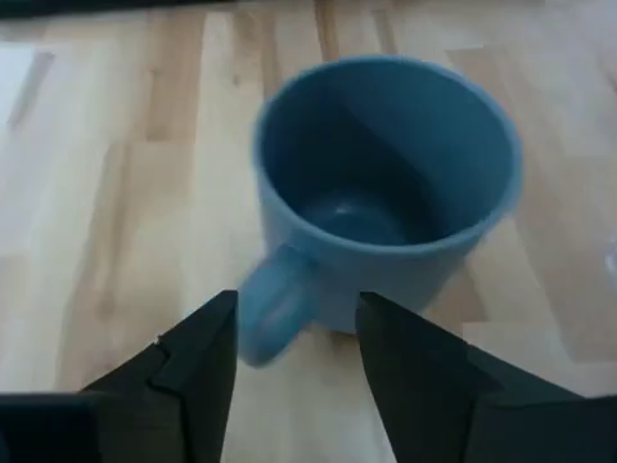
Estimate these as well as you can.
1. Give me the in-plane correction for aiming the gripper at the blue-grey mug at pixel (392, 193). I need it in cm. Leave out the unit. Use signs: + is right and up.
+5.1, +0.8
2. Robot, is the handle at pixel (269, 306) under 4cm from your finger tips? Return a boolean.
True
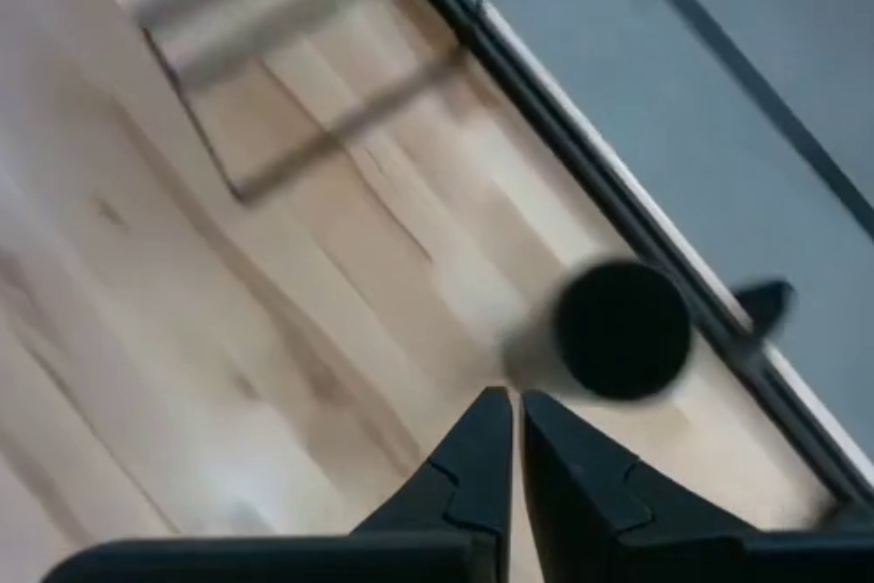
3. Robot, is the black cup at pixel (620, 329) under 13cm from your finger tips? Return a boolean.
False
